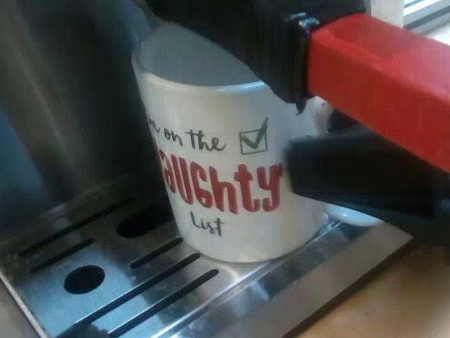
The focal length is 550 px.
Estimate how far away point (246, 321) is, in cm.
25.0
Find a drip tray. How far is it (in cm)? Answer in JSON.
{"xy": [187, 317], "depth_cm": 24.4}
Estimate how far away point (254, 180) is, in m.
0.234
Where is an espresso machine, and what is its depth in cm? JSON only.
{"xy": [90, 249], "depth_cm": 27.6}
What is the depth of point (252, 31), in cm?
14.0
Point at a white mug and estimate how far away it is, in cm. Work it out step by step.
Pixel: (222, 130)
Edge pixels: (159, 161), (316, 107)
Apparent size = sqrt((316 - 159)^2 + (161 - 107)^2) = 166 px
Real size ≈ 7.1 cm
Distance = focal length * real size / apparent size = 550 * 7.1 / 166 = 23.5 cm
